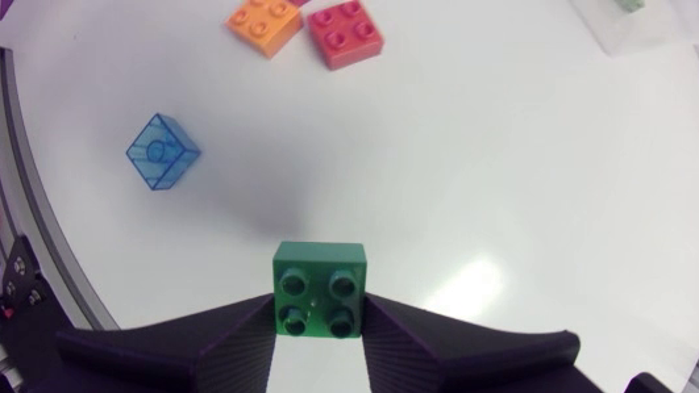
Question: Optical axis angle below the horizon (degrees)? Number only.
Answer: 87

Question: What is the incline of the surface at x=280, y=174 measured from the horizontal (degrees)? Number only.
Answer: 0

